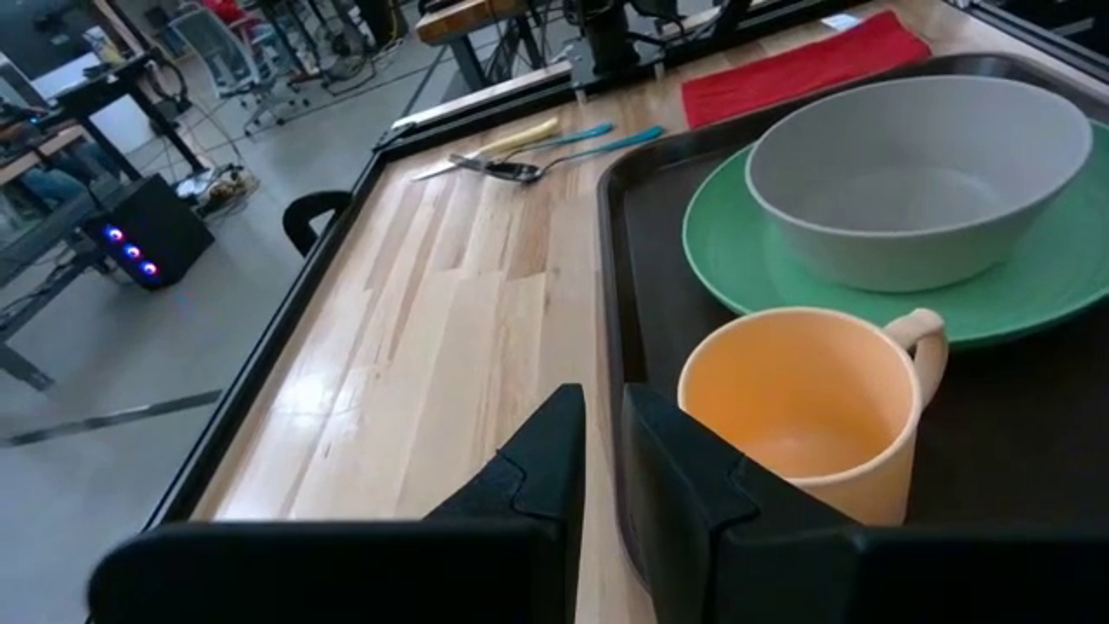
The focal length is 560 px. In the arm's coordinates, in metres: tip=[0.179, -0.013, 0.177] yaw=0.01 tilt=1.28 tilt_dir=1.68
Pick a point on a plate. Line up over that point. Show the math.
Plate: at (1049, 283)
Spot straight below the gripper: below the picture
Error right in the picture ≈ 0.217 m
Error up in the picture ≈ 0.175 m
Picture right, in the arm's axes = (cos(yaw), sin(yaw)) = (cos(0.01), sin(0.01)) = (1.000, 0.010)
Picture up, in the arm's axes = (-sin(yaw), cos(yaw)) = (-0.010, 1.000)
Move = error right × picture right + error up × picture up = 0.217 × (1.000, 0.010) + 0.175 × (-0.010, 1.000) = (0.215, 0.177) m
New position = tip + move = (0.179, -0.013) + (0.215, 0.177) = (0.394, 0.164) m
Length of the move = √(0.215² + 0.177²) = 0.278 m
Lined up before the move (within 0.02 m)? 0.278 ≥ 0.02, so no
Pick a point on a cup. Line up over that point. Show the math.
Cup: at (803, 383)
Spot straight below the gripper: below the picture
Error right in the picture ≈ 0.068 m
Error up in the picture ≈ 0.112 m
Picture right, in the arm's axes = (cos(yaw), sin(yaw)) = (cos(0.01), sin(0.01)) = (1.000, 0.010)
Picture up, in the arm's axes = (-sin(yaw), cos(yaw)) = (-0.010, 1.000)
Move = error right × picture right + error up × picture up = 0.068 × (1.000, 0.010) + 0.112 × (-0.010, 1.000) = (0.067, 0.113) m
New position = tip + move = (0.179, -0.013) + (0.067, 0.113) = (0.246, 0.100) m
Length of the move = √(0.067² + 0.113²) = 0.131 m
Lined up before the move (within 0.02 m)? 0.131 ≥ 0.02, so no
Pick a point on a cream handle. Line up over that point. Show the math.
Cream handle: at (919, 328)
Spot straight below the gripper: below the picture
Error right in the picture ≈ 0.114 m
Error up in the picture ≈ 0.107 m
Picture right, in the arm's axes = (cos(yaw), sin(yaw)) = (cos(0.01), sin(0.01)) = (1.000, 0.010)
Picture up, in the arm's axes = (-sin(yaw), cos(yaw)) = (-0.010, 1.000)
Move = error right × picture right + error up × picture up = 0.114 × (1.000, 0.010) + 0.107 × (-0.010, 1.000) = (0.113, 0.108) m
New position = tip + move = (0.179, -0.013) + (0.113, 0.108) = (0.292, 0.095) m
Length of the move = √(0.113² + 0.108²) = 0.156 m
Lined up before the move (within 0.02 m)? 0.156 ≥ 0.02, so no
